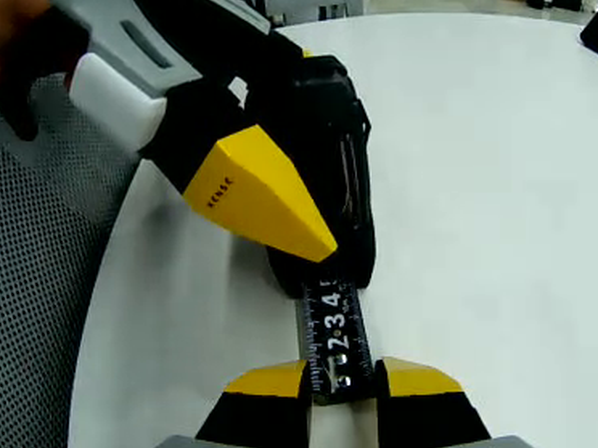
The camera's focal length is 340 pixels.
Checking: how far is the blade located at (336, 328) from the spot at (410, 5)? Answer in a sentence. The actual distance between the blade located at (336, 328) and the spot at (410, 5) is close to 3622 millimeters.
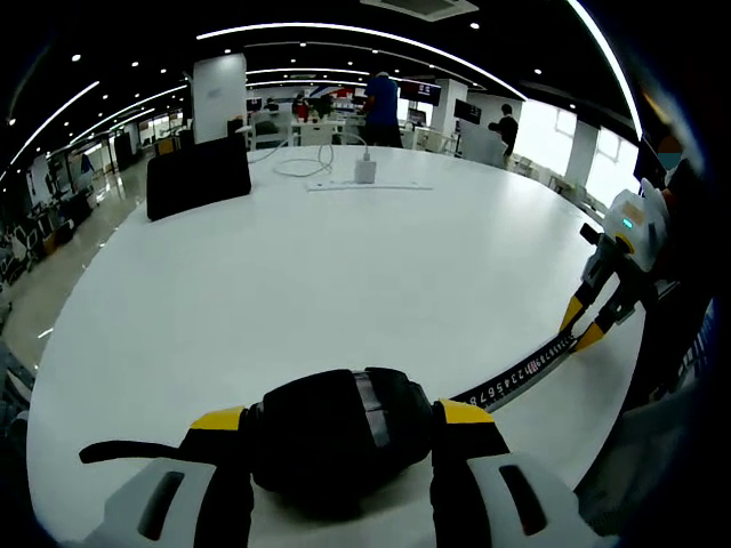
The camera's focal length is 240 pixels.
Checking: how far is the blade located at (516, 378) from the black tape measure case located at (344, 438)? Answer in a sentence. The actual distance between the blade located at (516, 378) and the black tape measure case located at (344, 438) is close to 170 millimeters.
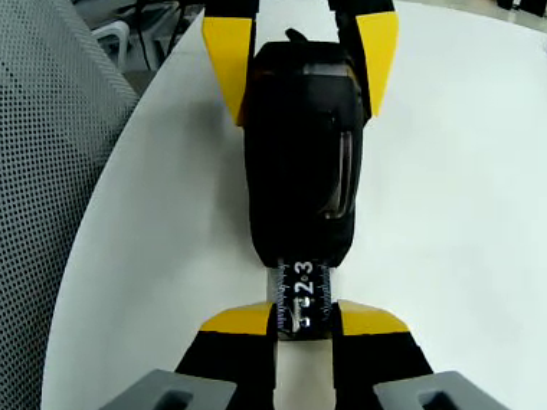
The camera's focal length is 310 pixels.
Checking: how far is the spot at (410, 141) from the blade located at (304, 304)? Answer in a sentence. The actual distance between the spot at (410, 141) and the blade located at (304, 304) is close to 134 millimeters.
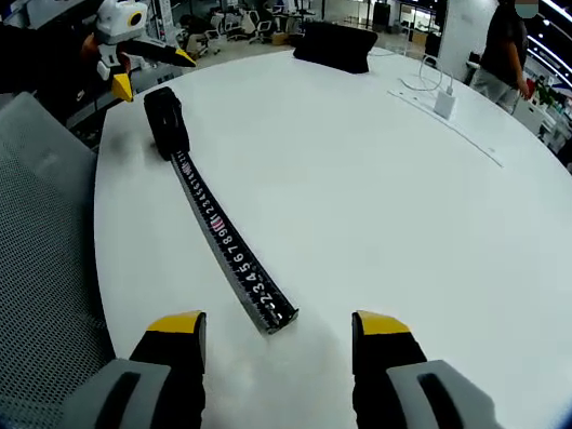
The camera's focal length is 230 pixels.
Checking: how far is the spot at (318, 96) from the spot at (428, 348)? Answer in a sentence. The actual distance between the spot at (318, 96) and the spot at (428, 348) is close to 407 millimeters.
